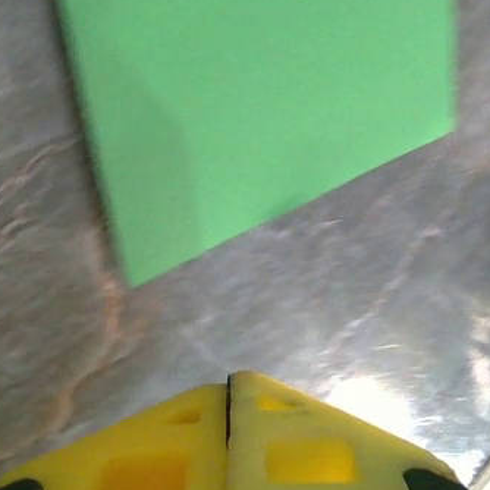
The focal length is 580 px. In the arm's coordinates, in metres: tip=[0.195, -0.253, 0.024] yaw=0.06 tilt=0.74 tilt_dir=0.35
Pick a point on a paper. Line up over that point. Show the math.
Paper: pixel (251, 30)
Spot straight below the gripper: (179, 364)
Offset right in the picture ≈ 0.018 m
Offset up in the picture ≈ 0.059 m
Picture right, in the arm's axes = (cos(yaw), sin(yaw)) = (cos(0.06), sin(0.06)) = (0.998, 0.060)
Picture up, in the arm's axes = (-sin(yaw), cos(yaw)) = (-0.060, 0.998)
Move = offset right · picture right + offset up · picture up = 0.018 · (0.998, 0.060) + 0.059 · (-0.060, 0.998) = (0.014, 0.060) m
Goal = tip + move = (0.195, -0.253) + (0.014, 0.060) = (0.209, -0.193) m
Distance to move = √(0.014² + 0.060²) = 0.062 m
Already lined up (within 0.02 m)? 0.062 ≥ 0.02, so no
